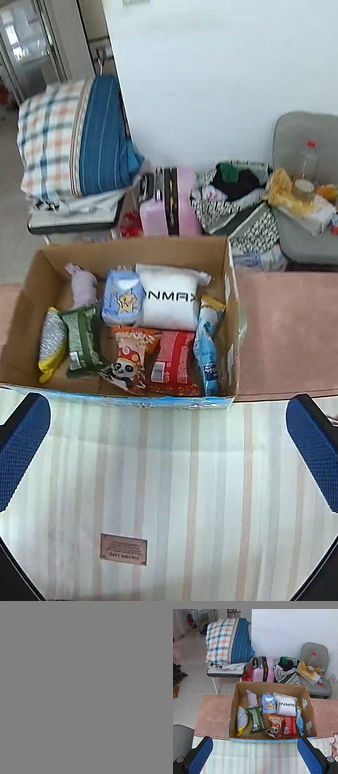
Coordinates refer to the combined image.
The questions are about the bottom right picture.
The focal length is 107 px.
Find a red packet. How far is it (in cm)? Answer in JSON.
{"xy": [290, 727], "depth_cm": 41.8}
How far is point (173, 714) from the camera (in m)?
1.175
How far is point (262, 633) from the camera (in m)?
0.885
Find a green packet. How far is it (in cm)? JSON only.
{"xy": [256, 721], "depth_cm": 41.6}
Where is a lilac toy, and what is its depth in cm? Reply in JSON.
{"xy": [252, 698], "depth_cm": 48.1}
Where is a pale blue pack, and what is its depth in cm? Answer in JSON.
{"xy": [268, 705], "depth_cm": 48.7}
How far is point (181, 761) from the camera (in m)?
0.063
